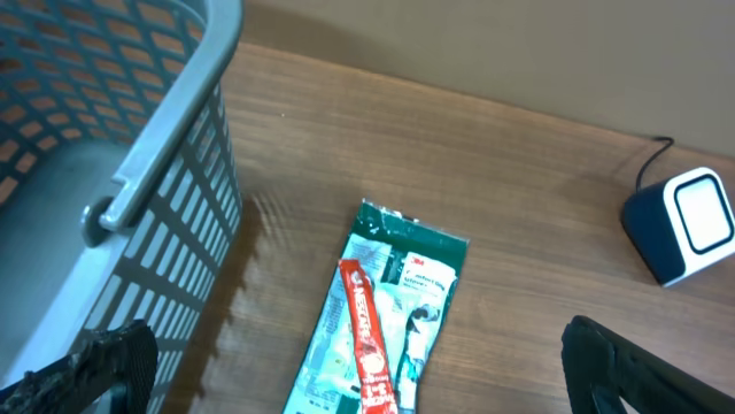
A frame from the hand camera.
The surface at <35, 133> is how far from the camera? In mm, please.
Roughly 420 millimetres.
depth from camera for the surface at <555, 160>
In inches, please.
Roughly 20.6 inches.
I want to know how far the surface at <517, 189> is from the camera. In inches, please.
Roughly 19.7 inches.
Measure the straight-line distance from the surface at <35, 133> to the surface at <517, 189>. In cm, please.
Roughly 58.8 centimetres.
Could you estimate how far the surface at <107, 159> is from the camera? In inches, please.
Roughly 17.3 inches.
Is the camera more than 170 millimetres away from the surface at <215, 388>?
Yes.
